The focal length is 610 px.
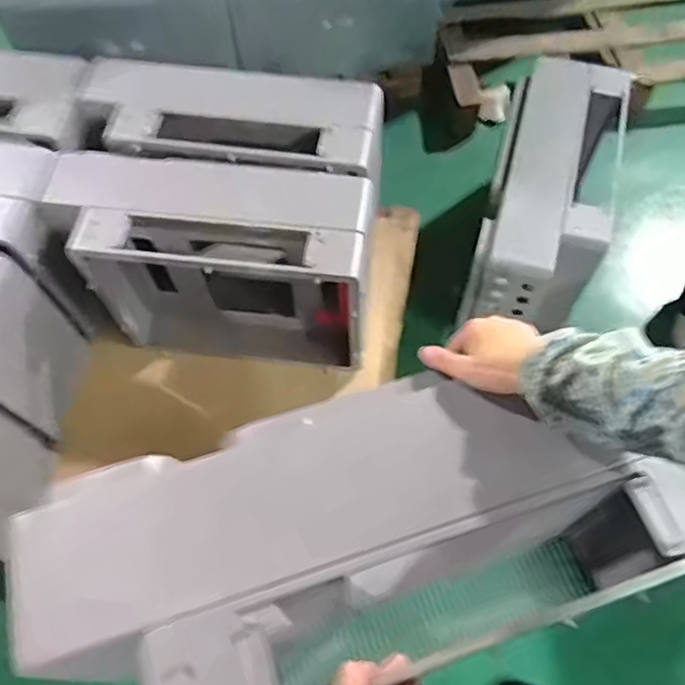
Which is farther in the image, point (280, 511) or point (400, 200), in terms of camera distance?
point (400, 200)

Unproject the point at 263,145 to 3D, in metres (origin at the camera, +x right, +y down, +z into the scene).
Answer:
(-0.143, -0.354, 1.105)

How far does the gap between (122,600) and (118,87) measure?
989 mm

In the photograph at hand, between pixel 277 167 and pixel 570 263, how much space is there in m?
0.586

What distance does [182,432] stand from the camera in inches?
46.89

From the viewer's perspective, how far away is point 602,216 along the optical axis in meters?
1.118

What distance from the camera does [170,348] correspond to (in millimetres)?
1282

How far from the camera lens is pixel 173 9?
1.347 metres

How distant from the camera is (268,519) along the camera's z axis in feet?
1.883

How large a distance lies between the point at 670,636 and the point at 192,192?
3.568 feet

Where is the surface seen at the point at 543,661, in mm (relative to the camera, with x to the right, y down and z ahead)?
(345, 547, 1055)

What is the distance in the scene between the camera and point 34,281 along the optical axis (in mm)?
1076

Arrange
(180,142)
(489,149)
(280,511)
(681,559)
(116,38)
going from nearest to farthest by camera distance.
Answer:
(681,559) < (280,511) < (180,142) < (116,38) < (489,149)

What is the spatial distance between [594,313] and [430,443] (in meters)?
1.248

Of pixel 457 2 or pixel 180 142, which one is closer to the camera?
pixel 180 142

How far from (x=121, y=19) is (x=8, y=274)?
68.1 centimetres

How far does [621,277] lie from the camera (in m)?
1.563

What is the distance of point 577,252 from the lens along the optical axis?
1.171 metres

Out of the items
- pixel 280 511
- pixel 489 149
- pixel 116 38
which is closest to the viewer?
pixel 280 511

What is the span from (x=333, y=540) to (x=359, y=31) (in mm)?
1402

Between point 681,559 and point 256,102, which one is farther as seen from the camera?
point 256,102

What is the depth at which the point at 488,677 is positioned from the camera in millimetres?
1070

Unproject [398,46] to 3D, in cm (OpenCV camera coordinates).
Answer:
(14.3, -76.3, 158.4)
